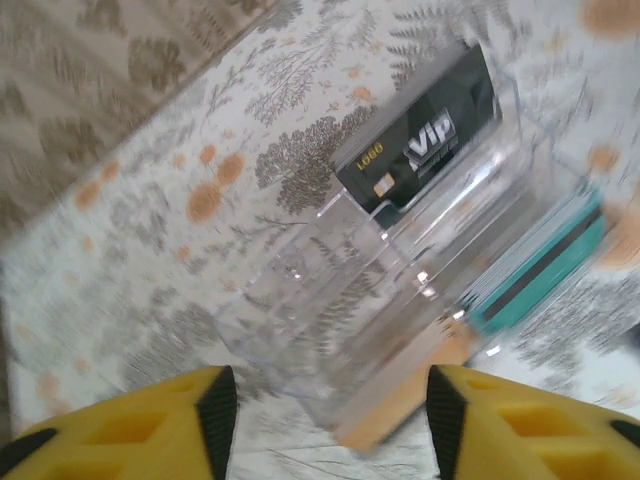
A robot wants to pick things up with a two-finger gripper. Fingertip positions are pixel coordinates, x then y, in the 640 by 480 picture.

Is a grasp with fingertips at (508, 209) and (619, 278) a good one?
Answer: No

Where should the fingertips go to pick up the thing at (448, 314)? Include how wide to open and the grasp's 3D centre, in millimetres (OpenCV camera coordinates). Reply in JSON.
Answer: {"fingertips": [[438, 296], [499, 357]], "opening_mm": 47, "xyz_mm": [84, 50, 227]}

